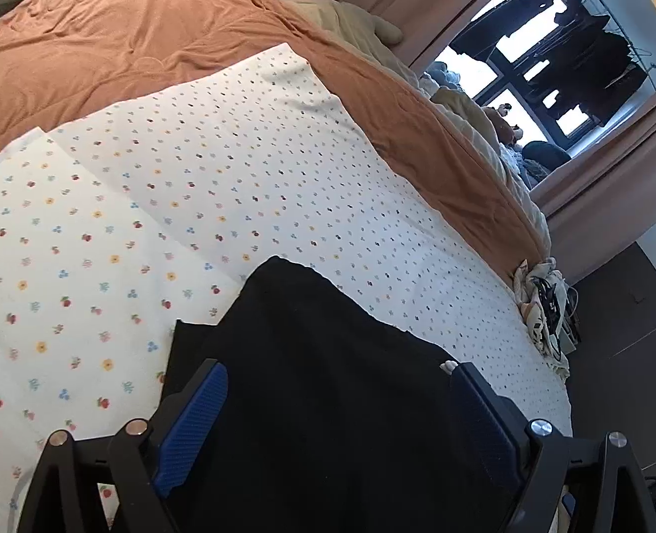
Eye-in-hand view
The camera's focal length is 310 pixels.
I want to know how far the black garment located at (x=338, y=392) is from the camera.
[a] 451mm [b] 980mm [c] 95mm [d] 207mm
=> [d]
How far into the scene is the spot at (x=428, y=87), counting from the camera?
[a] 5084mm [b] 1149mm [c] 10696mm [d] 2417mm
=> [b]
How far away from the viewer does the spot at (x=342, y=236) sit?
[a] 108mm [b] 56mm [c] 394mm [d] 206mm
=> [c]
How far does the spot at (x=136, y=343) lie from the point of view of this shot?
[a] 39mm [b] 349mm [c] 81mm [d] 168mm
=> [d]
